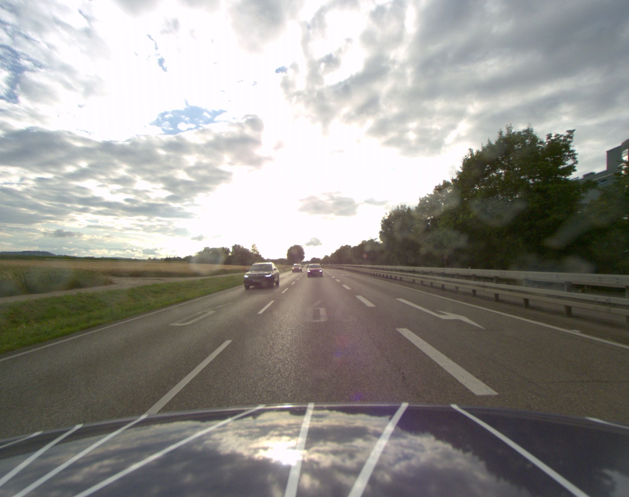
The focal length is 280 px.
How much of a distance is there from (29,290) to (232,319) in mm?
12749

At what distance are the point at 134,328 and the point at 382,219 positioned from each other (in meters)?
56.2

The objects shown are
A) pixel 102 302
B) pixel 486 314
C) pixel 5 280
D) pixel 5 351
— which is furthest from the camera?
pixel 5 280

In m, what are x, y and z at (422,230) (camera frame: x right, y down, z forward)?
(15.48, -2.52, 40.26)

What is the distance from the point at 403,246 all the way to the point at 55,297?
48.8m

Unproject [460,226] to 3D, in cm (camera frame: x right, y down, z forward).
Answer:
(1524, -223, 2927)

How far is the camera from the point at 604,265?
86.0 ft

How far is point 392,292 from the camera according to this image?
47.6 ft

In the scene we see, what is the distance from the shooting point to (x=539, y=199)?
20.7 metres

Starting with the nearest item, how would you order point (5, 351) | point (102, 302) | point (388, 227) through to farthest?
point (5, 351)
point (102, 302)
point (388, 227)

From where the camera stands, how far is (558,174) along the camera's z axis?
22.3m

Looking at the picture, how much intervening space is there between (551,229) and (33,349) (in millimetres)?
28195

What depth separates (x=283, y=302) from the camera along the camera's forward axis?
11.6 m

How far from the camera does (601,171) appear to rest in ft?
131

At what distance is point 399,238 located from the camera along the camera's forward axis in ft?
170

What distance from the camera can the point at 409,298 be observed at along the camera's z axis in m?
11.9

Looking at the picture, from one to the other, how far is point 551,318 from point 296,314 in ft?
22.8

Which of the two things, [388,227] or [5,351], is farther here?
[388,227]

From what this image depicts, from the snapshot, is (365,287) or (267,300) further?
(365,287)

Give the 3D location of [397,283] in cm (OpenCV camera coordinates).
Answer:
(549, 239, 1840)

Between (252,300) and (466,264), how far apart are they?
1185 inches

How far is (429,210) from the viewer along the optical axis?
39398 millimetres

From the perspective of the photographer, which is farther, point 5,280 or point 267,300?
point 5,280
